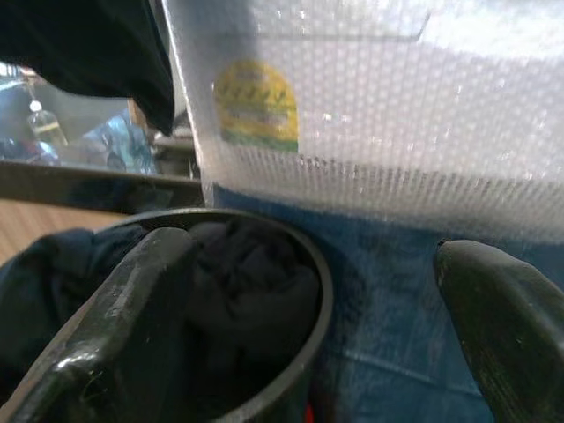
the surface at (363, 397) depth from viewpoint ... 47 centimeters.
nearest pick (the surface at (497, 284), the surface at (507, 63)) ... The surface at (497, 284).
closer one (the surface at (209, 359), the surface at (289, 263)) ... The surface at (209, 359).
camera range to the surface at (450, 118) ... 27 centimeters.
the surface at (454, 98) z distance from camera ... 26 centimeters.
